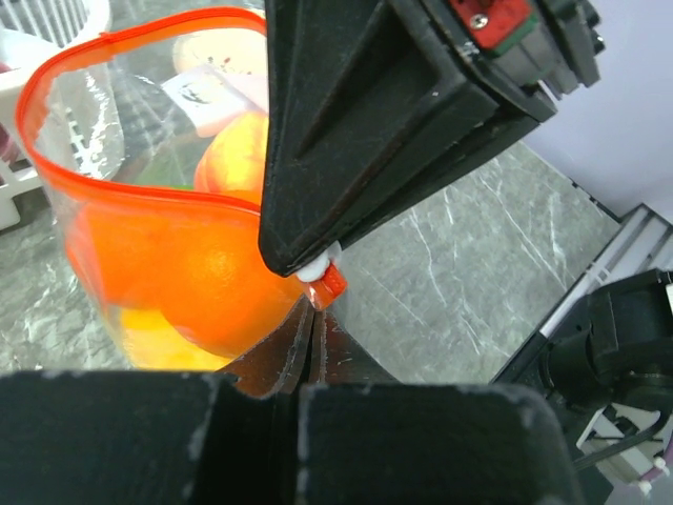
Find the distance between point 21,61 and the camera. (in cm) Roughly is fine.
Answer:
45 centimetres
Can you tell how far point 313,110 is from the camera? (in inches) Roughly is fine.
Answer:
4 inches
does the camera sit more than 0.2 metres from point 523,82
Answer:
No
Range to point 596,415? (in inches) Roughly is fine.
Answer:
15 inches
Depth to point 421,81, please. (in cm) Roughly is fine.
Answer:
8 centimetres
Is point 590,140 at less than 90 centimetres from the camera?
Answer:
Yes
